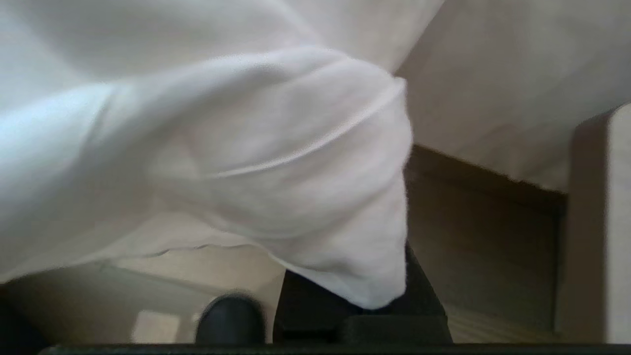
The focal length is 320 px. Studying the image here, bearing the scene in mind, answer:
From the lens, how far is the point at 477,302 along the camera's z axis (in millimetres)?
691

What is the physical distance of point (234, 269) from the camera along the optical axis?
2.002ft

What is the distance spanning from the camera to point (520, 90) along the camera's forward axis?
0.696 ft

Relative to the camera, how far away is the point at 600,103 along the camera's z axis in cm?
20.3

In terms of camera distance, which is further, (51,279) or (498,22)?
(51,279)

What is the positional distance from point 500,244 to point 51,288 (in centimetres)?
89.5

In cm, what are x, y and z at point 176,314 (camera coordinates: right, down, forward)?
(-25.2, 24.3, 57.8)

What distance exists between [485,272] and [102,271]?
76.7 cm

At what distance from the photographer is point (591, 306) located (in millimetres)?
152

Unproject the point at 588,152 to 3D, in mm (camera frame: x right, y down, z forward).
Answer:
(147, -15, 173)

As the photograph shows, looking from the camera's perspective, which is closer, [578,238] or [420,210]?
[578,238]

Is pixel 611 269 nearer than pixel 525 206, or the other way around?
pixel 611 269

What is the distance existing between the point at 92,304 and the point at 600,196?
0.70 m

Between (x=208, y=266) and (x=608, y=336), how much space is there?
22.62 inches

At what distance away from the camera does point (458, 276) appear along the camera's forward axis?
694 mm

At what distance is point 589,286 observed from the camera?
0.15 metres

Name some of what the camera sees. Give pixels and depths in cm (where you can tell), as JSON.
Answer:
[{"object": "pale bedside cabinet", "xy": [597, 222], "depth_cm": 16.0}, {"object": "duvet", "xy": [276, 163]}]

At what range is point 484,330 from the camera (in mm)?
376
